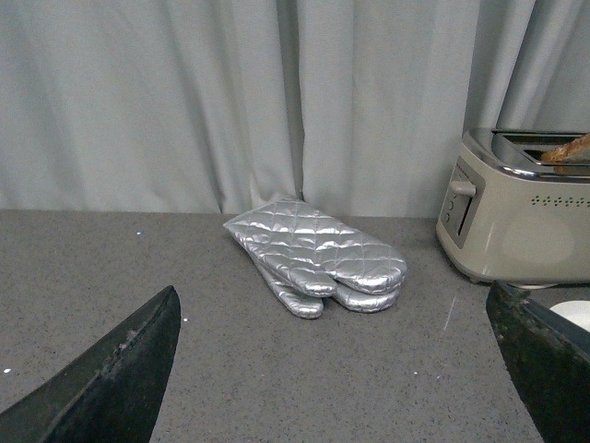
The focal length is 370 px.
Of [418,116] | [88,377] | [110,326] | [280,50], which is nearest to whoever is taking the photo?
[88,377]

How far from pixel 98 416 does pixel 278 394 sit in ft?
1.15

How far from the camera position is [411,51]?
0.54 metres

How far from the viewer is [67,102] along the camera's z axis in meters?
0.58

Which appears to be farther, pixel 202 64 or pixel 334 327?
pixel 202 64

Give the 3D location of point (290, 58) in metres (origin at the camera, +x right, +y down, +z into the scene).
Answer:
(-0.006, -0.255, 0.556)

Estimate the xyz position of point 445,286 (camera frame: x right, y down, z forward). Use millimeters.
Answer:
(221, 87, 536)

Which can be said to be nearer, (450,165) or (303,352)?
(303,352)

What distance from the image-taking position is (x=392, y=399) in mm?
381

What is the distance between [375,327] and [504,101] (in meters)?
0.42

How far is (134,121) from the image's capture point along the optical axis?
1.961ft

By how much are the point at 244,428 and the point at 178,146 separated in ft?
1.48

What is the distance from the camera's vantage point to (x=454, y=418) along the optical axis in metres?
0.36

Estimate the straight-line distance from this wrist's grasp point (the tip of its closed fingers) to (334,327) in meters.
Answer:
0.38

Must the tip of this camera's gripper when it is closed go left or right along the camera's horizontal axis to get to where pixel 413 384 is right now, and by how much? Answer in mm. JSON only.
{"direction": "right", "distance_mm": 118}

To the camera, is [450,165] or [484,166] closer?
[484,166]

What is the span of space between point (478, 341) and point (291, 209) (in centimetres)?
34.1

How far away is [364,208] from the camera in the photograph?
0.69 m

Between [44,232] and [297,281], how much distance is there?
1.524ft

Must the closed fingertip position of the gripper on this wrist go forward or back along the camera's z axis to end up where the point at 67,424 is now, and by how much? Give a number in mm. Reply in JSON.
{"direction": "back", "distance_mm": 44}

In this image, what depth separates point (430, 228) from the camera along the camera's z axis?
2.193ft

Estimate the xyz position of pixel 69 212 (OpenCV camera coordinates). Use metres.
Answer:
(-0.421, -0.027, 0.682)

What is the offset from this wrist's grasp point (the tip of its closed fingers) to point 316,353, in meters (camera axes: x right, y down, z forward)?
(0.015, 0.129, 0.328)

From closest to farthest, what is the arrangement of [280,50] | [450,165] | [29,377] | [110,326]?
[29,377] → [110,326] → [280,50] → [450,165]

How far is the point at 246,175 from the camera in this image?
66.8cm

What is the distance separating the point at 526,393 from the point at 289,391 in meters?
0.34

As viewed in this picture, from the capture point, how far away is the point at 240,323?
1.531 ft
